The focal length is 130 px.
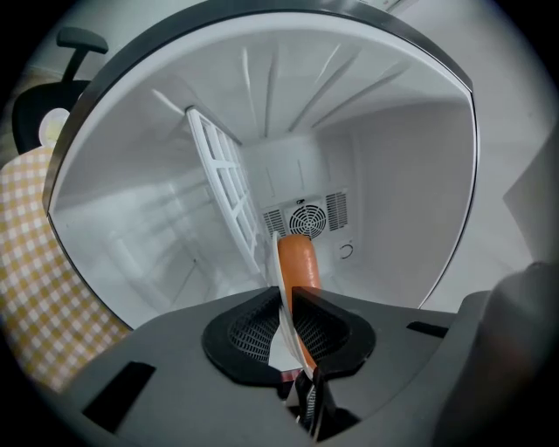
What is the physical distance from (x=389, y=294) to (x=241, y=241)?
1.075 ft

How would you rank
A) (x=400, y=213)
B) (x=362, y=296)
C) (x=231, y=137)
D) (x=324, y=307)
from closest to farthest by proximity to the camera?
(x=324, y=307), (x=231, y=137), (x=400, y=213), (x=362, y=296)

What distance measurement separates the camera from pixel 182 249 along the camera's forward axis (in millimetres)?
216

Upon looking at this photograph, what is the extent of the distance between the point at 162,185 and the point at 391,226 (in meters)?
0.42

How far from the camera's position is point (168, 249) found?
0.600 ft

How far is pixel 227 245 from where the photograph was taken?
27.4cm

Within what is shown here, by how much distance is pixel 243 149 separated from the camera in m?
0.20

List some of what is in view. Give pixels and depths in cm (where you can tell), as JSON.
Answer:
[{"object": "carrot", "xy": [297, 261], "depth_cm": 12.8}, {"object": "fan vent", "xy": [306, 216], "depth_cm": 26.3}, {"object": "plate", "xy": [289, 336]}, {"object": "white wire rack", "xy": [222, 189]}]

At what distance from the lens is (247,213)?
0.409 ft

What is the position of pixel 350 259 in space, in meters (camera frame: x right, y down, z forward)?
(0.192, 0.105, 0.341)

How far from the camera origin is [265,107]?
0.08 meters

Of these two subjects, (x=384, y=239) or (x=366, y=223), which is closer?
(x=384, y=239)

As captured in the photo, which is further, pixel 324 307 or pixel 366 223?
pixel 366 223

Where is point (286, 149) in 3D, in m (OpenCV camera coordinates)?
(0.007, -0.128, 0.215)

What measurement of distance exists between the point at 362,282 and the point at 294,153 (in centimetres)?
33.2

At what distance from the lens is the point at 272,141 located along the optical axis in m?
0.20

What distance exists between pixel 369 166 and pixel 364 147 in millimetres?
35

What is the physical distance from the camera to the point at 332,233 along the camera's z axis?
299mm
